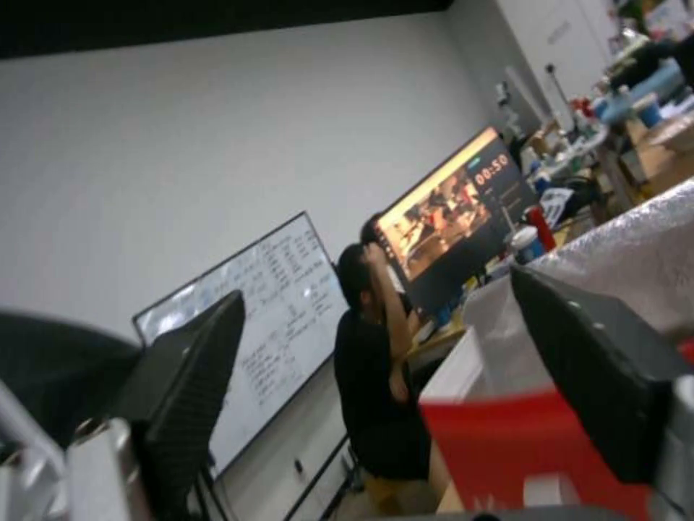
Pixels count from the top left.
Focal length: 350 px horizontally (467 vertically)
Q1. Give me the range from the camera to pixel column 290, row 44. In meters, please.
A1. Around 3.54 m

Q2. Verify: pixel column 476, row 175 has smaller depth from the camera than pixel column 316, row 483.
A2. Yes

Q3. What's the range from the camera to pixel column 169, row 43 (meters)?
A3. Around 2.82 m

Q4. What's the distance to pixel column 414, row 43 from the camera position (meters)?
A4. Around 4.81 m

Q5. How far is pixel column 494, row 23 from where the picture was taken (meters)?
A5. Around 4.93 m

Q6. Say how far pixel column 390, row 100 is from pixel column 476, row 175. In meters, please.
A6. Around 2.93 m

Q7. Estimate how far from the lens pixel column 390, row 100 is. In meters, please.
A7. Around 4.15 m

